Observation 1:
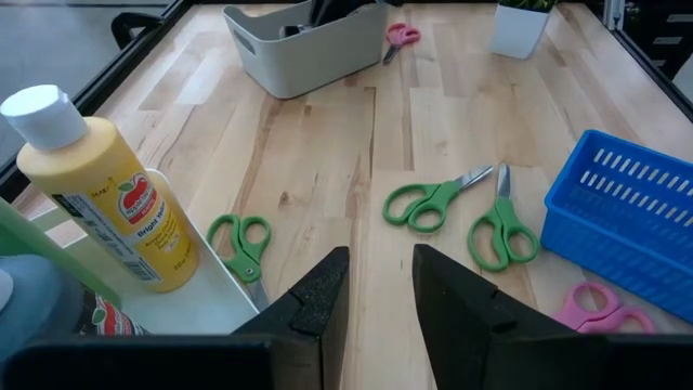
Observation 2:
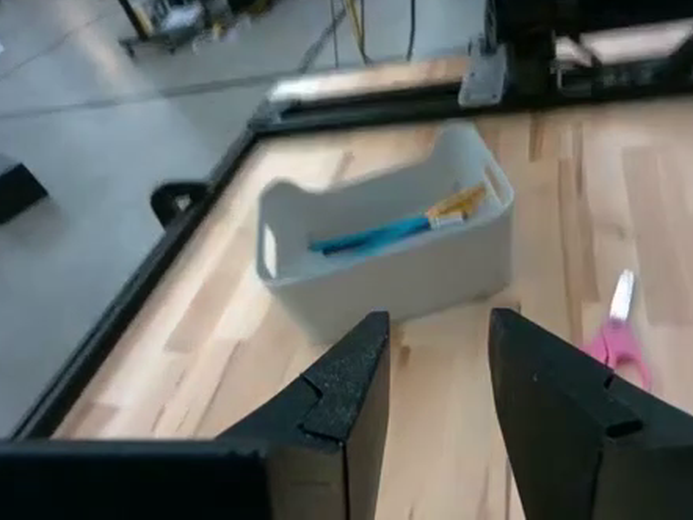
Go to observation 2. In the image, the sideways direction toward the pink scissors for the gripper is right.
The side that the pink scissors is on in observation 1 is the right.
